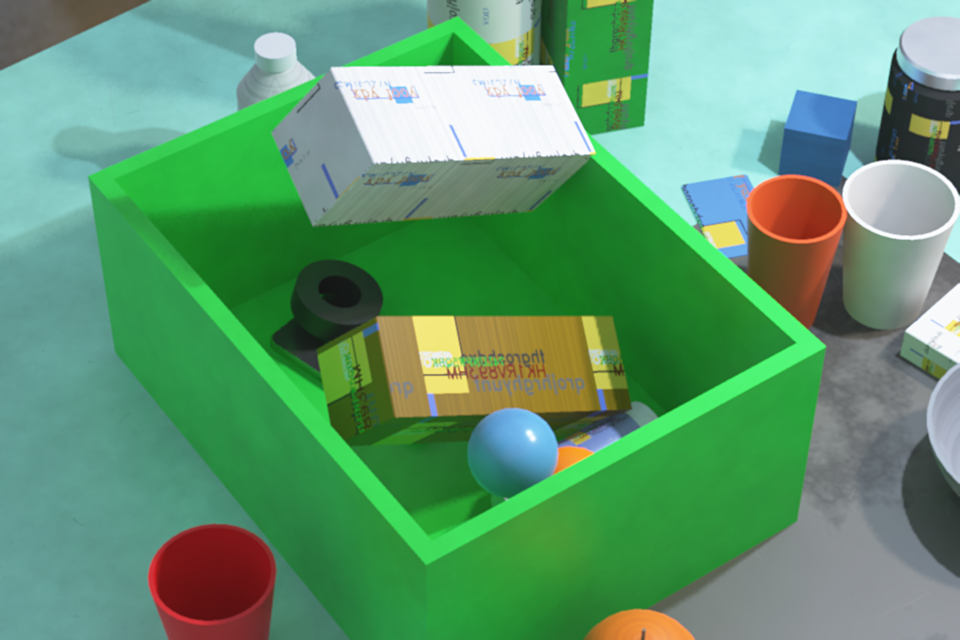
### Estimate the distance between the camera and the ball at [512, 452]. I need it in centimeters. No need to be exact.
Approximately 141 centimeters

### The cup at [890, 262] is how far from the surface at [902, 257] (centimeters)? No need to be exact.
Approximately 1 centimeter

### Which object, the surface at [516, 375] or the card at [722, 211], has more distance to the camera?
The card at [722, 211]

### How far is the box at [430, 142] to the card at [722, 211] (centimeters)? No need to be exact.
Approximately 38 centimeters

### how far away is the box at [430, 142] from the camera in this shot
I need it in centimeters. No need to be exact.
Approximately 146 centimeters

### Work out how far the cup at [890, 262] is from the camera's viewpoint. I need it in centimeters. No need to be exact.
Approximately 162 centimeters

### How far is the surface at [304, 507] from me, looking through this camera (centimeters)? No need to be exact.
Approximately 144 centimeters

